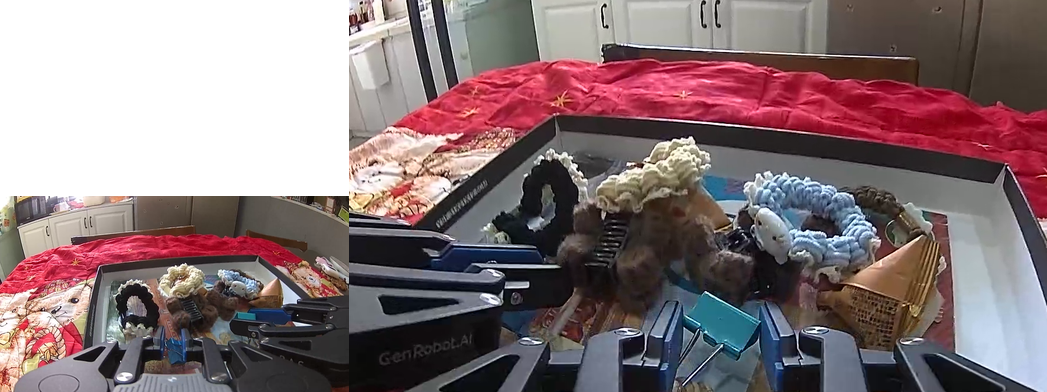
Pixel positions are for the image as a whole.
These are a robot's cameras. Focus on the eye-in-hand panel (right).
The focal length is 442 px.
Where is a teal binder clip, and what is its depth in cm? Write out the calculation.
Position in the image: (723, 324)
Edges: (710, 345), (733, 307)
Size in the image = sqrt((733 - 710)**2 + (345 - 307)**2) = 44 px
Actual size ~ 1.4 cm
Distance from the camera = focal length * actual size / size in the image = 442 * 1.4 / 44 = 14.1 cm
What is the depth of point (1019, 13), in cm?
94.1
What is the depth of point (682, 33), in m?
1.67
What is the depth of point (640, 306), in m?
0.19
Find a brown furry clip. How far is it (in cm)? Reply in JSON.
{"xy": [643, 264], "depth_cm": 18.1}
